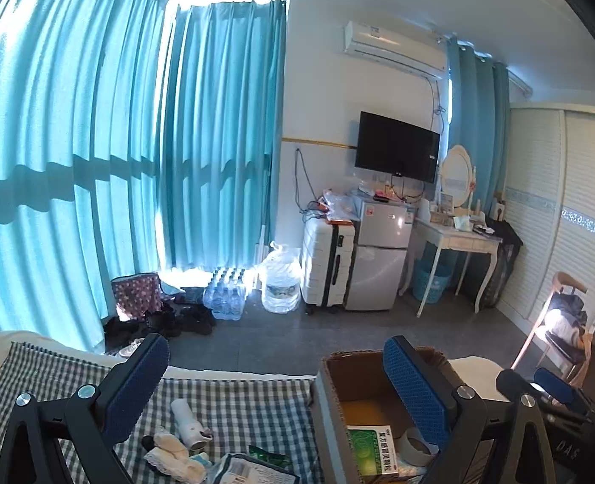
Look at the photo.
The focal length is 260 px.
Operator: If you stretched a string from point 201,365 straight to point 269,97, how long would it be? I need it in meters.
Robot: 1.83 m
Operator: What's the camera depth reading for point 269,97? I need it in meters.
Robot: 1.73 m
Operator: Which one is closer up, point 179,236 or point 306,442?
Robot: point 306,442
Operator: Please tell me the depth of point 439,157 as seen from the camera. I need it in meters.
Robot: 1.90 m
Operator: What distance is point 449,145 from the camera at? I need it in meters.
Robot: 1.84 m
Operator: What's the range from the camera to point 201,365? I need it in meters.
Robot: 1.19 m
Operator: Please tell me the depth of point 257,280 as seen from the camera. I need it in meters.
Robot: 2.01 m
